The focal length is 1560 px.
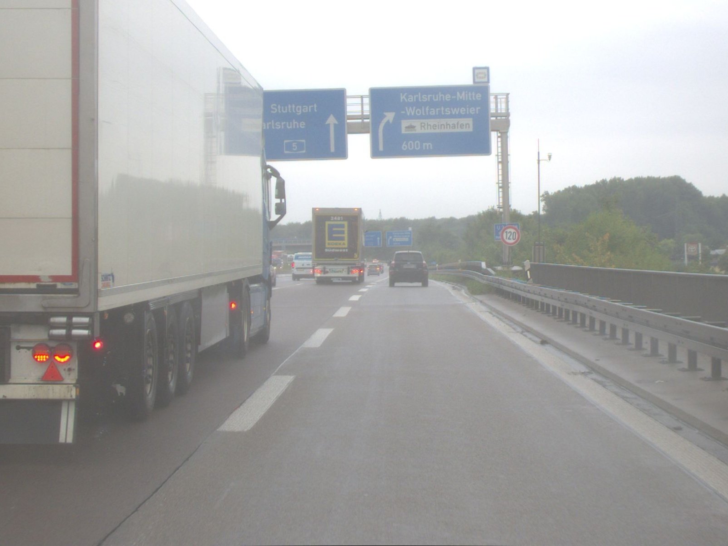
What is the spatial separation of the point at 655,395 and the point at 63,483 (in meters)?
7.77

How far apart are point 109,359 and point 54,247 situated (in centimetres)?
78

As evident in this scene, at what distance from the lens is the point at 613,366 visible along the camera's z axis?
19.5 m

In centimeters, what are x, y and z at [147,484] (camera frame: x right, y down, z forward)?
(-138, 134, 994)

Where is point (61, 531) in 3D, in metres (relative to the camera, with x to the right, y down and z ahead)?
(-1.80, 1.53, 9.29)

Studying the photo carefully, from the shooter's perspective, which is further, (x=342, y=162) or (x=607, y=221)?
(x=342, y=162)

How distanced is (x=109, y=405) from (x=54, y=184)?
1.43 m

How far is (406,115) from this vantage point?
77.5m

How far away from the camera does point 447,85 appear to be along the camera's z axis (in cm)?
7741

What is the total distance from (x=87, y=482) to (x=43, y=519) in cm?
223

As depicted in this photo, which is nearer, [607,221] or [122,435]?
[122,435]

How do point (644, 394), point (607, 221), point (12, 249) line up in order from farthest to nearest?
point (607, 221)
point (644, 394)
point (12, 249)

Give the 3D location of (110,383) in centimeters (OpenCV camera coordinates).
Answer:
(-161, 70, 991)

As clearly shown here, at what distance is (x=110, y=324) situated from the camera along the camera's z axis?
11432mm

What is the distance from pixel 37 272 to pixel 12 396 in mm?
788

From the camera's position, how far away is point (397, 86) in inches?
3051

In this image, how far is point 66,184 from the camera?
9765 mm

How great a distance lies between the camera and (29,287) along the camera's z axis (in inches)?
387

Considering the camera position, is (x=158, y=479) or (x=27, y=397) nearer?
(x=27, y=397)

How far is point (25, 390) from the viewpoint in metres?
9.80

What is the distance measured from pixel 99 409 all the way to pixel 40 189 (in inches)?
56.0

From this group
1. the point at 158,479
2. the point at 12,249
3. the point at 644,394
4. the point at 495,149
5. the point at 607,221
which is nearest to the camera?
the point at 12,249

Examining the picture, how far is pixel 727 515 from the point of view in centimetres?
927
